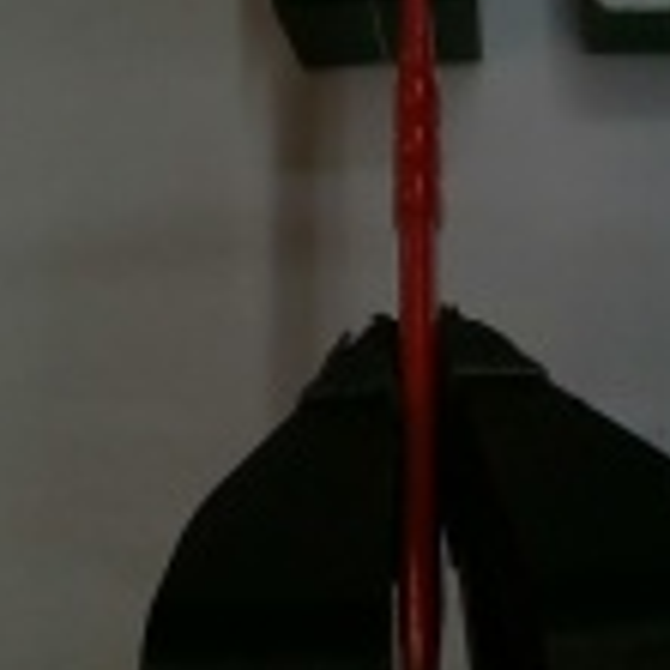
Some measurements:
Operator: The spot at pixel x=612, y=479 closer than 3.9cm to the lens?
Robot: nope
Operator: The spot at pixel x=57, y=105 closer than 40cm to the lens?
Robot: yep
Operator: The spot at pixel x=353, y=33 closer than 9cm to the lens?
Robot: nope
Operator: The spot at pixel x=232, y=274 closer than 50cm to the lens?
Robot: yep
